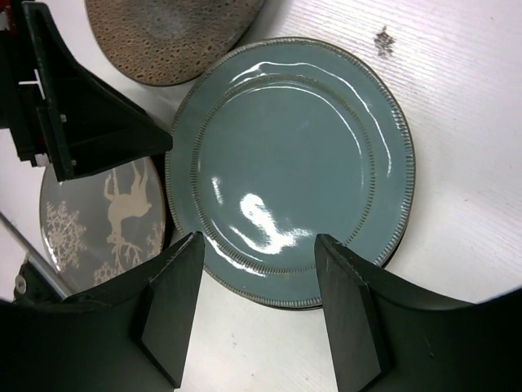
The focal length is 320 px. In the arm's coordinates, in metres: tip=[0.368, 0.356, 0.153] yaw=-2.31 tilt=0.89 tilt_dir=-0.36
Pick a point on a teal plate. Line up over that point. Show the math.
Teal plate: at (292, 150)
Where the gripper would land: (326, 212)
Offset right in the picture ≈ -0.031 m
Offset up in the picture ≈ 0.052 m
Picture right, in the arm's axes = (cos(yaw), sin(yaw)) = (cos(-2.31), sin(-2.31)) = (-0.674, -0.739)
Picture up, in the arm's axes = (-sin(yaw), cos(yaw)) = (0.739, -0.674)
Move = offset right × picture right + offset up × picture up = -0.031 × (-0.674, -0.739) + 0.052 × (0.739, -0.674) = (0.059, -0.012) m
New position = tip + move = (0.368, 0.356) + (0.059, -0.012) = (0.427, 0.344) m
Distance to move = √(0.059² + (-0.012)²) = 0.060 m
Lined up already (within 0.02 m)? 0.060 ≥ 0.02, so no
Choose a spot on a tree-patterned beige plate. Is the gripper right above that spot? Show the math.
Tree-patterned beige plate: at (102, 220)
Where the gripper would land: (326, 212)
Offset right in the picture ≈ -0.269 m
Offset up in the picture ≈ -0.021 m
Picture right, in the arm's axes = (cos(yaw), sin(yaw)) = (cos(-2.31), sin(-2.31)) = (-0.674, -0.739)
Picture up, in the arm's axes = (-sin(yaw), cos(yaw)) = (0.739, -0.674)
Move = offset right × picture right + offset up × picture up = -0.269 × (-0.674, -0.739) + (-0.021) × (0.739, -0.674) = (0.166, 0.213) m
New position = tip + move = (0.368, 0.356) + (0.166, 0.213) = (0.534, 0.569) m
Distance to move = √(0.166² + 0.213²) = 0.270 m
Lined up (within 0.02 m)? 0.270 ≥ 0.02, so no
